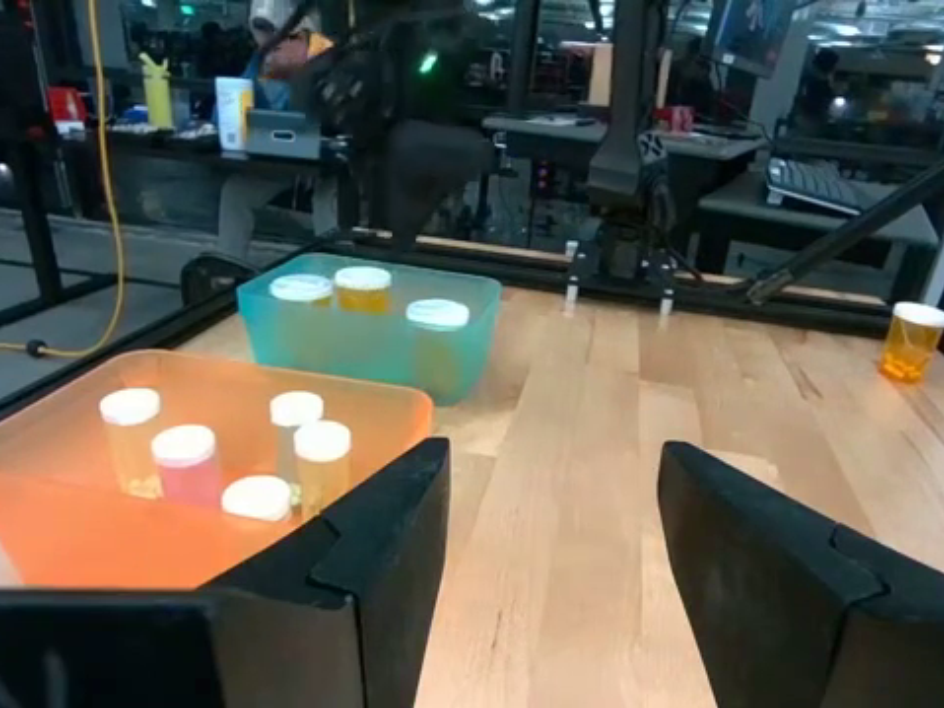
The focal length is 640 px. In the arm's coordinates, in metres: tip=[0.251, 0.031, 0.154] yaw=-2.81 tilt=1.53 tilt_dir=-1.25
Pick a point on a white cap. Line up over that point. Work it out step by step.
White cap: pixel (129, 405)
Where the gripper would land: below the image
Offset right in the image ~ -0.188 m
Offset up in the image ~ 0.195 m
Image right, in the arm's axes = (cos(yaw), sin(yaw)) = (cos(-2.81), sin(-2.81)) = (-0.946, -0.326)
Image up, in the arm's axes = (-sin(yaw), cos(yaw)) = (0.326, -0.946)
Move = offset right * image right + offset up * image up = -0.188 * (-0.946, -0.326) + 0.195 * (0.326, -0.946) = (0.241, -0.123) m
Target = tip + move = (0.251, 0.031) + (0.241, -0.123) = (0.492, -0.092) m
Distance to move = sqrt(0.241**2 + (-0.123)**2) = 0.271 m
Lined up already (within 0.02 m)? 0.271 >= 0.02, so no
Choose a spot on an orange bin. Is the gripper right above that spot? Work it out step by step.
Orange bin: pixel (85, 535)
Where the gripper would land: below the image
Offset right in the image ~ -0.171 m
Offset up in the image ~ 0.124 m
Image right, in the arm's axes = (cos(yaw), sin(yaw)) = (cos(-2.81), sin(-2.81)) = (-0.946, -0.326)
Image up, in the arm's axes = (-sin(yaw), cos(yaw)) = (0.326, -0.946)
Move = offset right * image right + offset up * image up = -0.171 * (-0.946, -0.326) + 0.124 * (0.326, -0.946) = (0.202, -0.062) m
Target = tip + move = (0.251, 0.031) + (0.202, -0.062) = (0.453, -0.031) m
Distance to move = sqrt(0.202**2 + (-0.062)**2) = 0.211 m
Lined up (within 0.02 m)? 0.211 >= 0.02, so no
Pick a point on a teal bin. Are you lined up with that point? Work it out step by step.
Teal bin: pixel (404, 334)
Where the gripper would land: below the image
Offset right in the image ~ -0.068 m
Offset up in the image ~ 0.335 m
Image right, in the arm's axes = (cos(yaw), sin(yaw)) = (cos(-2.81), sin(-2.81)) = (-0.946, -0.326)
Image up, in the arm's axes = (-sin(yaw), cos(yaw)) = (0.326, -0.946)
Move = offset right * image right + offset up * image up = -0.068 * (-0.946, -0.326) + 0.335 * (0.326, -0.946) = (0.174, -0.295) m
Target = tip + move = (0.251, 0.031) + (0.174, -0.295) = (0.425, -0.264) m
Distance to move = sqrt(0.174**2 + (-0.295)**2) = 0.342 m
Lined up (within 0.02 m)? 0.342 >= 0.02, so no
